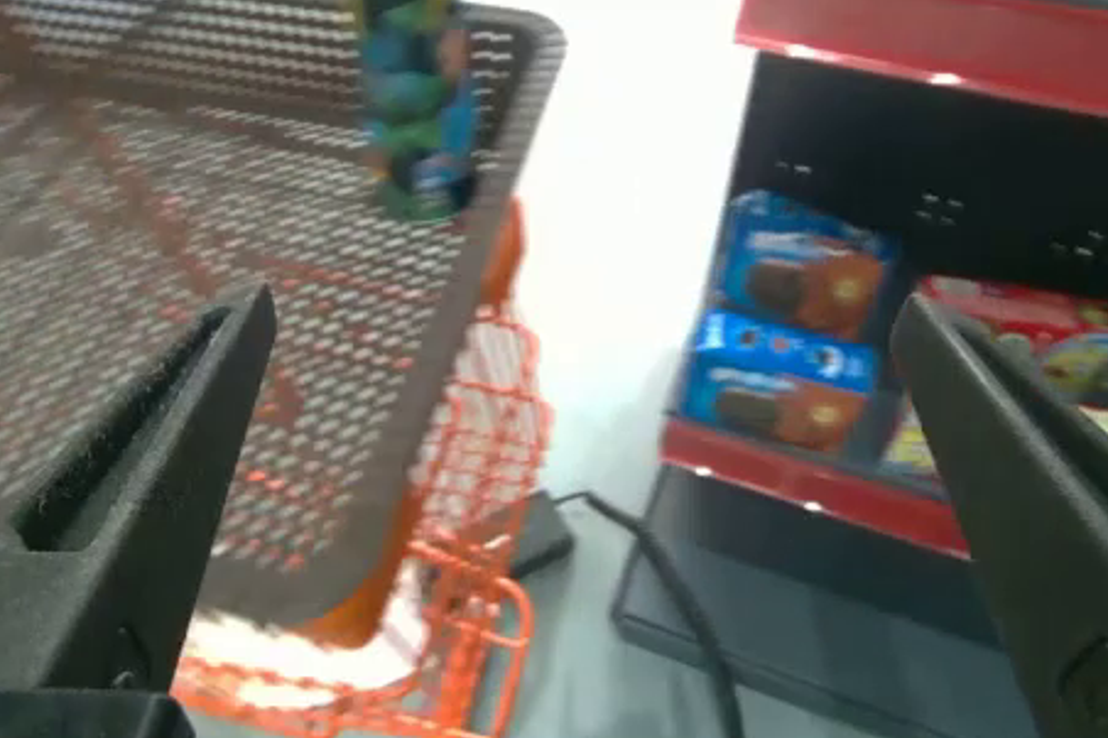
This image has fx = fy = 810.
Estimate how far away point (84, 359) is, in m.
0.388
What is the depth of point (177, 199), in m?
0.456
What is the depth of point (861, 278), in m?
0.663
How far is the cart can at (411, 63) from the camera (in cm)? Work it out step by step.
Actual span ≈ 4.9 cm
Edges: (362, 69), (464, 58)
Apparent span = √((464 − 362)² + (69 − 58)²) = 103 px
Distance from the camera = focal length × actual span / apparent span = 810 × 4.9 / 103 = 38.5 cm
